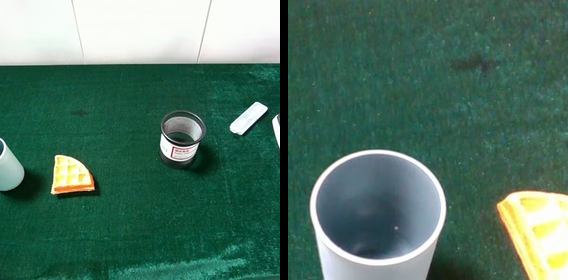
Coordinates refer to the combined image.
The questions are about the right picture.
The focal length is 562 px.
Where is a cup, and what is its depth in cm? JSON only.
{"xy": [377, 234], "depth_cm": 38.0}
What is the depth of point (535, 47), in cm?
50.5
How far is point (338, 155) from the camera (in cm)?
44.3
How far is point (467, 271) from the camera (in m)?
0.39
